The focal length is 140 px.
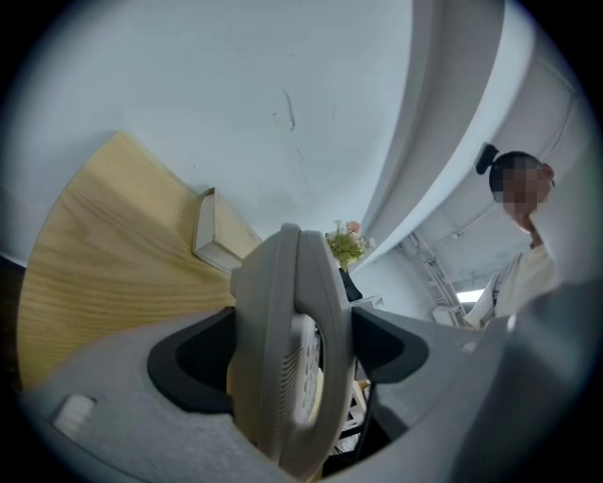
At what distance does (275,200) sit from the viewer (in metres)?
0.399

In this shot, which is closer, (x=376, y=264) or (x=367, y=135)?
(x=367, y=135)

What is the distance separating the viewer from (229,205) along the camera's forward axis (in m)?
0.299

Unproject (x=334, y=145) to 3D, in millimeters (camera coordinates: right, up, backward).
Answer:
(86, 246, -325)

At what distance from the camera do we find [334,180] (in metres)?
0.441

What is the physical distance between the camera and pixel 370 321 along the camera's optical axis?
0.198 ft

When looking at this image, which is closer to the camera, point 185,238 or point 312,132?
point 185,238

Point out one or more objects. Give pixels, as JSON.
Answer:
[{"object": "telephone", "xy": [287, 349]}]

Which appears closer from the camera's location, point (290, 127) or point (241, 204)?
point (290, 127)

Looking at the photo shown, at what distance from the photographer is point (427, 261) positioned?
2.475m

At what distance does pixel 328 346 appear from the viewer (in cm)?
6.0

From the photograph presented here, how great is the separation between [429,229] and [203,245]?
3.190 m

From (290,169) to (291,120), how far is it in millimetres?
118

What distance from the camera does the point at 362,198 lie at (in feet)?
2.092

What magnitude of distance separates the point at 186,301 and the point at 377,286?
366.3 centimetres

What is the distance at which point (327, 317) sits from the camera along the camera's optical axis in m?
0.066

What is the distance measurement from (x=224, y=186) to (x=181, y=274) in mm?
210

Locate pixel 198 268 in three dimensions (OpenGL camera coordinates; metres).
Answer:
(-0.153, -0.042, -0.183)
